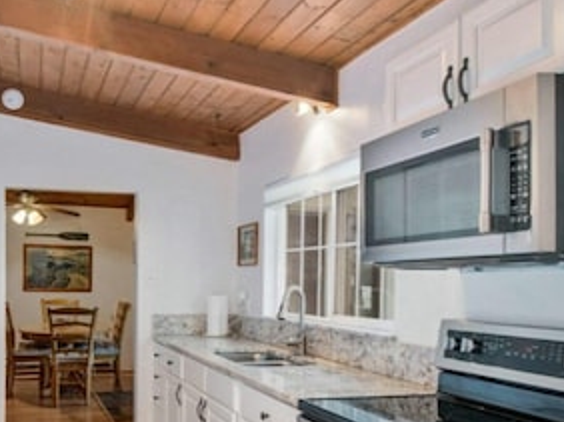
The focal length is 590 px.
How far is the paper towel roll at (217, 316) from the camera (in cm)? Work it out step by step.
Edge pixels: (217, 294), (217, 337)
Physical size ≈ 30.6 cm
Size in pixels = 337 - 294 = 43 px
Distance = focal length * physical size / size in pixels = 590 * 30.6 / 43 = 419.9 cm
